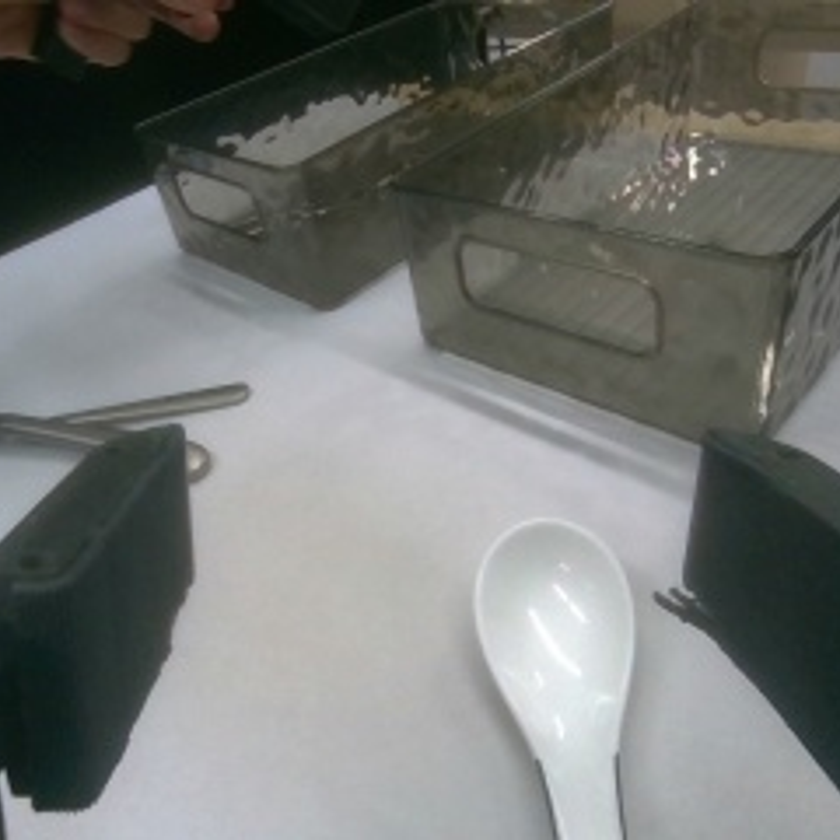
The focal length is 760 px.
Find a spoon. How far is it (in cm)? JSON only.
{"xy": [554, 603], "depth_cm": 21.7}
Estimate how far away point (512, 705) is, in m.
0.192
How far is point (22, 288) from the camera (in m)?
0.478
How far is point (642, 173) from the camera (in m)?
0.428
